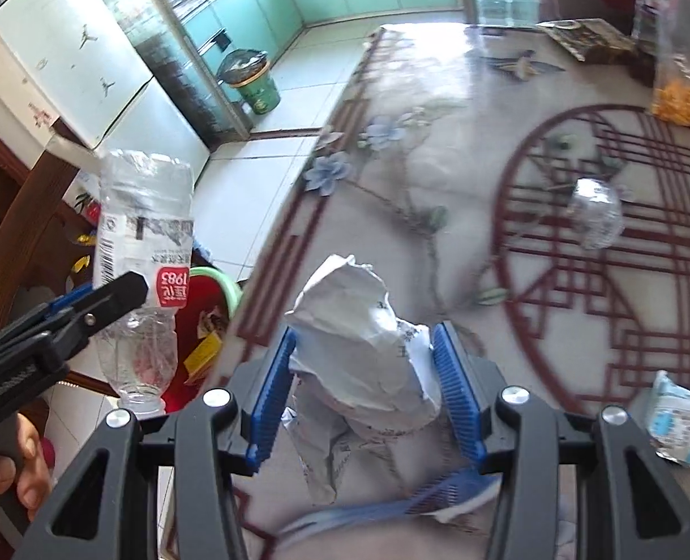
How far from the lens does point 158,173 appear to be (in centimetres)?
16.5

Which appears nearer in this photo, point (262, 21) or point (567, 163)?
point (567, 163)

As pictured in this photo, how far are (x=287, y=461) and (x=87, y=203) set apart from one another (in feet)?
6.379

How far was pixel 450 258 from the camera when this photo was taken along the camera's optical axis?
30.2 centimetres

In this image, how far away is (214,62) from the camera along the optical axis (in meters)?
1.628

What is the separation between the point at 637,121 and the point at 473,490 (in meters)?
0.452

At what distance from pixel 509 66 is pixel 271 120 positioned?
163.3 centimetres

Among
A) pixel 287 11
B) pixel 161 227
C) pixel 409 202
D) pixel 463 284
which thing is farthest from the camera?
pixel 287 11

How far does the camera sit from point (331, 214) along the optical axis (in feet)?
1.200

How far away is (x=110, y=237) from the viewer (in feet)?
0.493

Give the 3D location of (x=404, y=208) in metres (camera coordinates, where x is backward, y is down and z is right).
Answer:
(-0.340, -0.071, 0.059)

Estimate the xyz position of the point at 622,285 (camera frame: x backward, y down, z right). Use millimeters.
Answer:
(-234, 13, 242)

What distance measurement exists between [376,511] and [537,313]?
206 mm

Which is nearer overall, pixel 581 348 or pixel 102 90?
pixel 581 348

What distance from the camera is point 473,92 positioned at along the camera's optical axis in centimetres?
38.5

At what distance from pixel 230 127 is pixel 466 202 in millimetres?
1756

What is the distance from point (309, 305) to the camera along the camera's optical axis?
0.345ft

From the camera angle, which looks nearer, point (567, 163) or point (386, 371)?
point (386, 371)

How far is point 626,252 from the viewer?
24.4 centimetres

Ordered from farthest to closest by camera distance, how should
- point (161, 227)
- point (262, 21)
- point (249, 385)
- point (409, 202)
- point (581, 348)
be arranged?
point (262, 21) → point (409, 202) → point (581, 348) → point (161, 227) → point (249, 385)

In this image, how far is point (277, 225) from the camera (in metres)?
0.384

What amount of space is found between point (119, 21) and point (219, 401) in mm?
2006

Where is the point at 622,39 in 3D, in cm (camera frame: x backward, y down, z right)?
(-30.9, -36.4, 43.3)
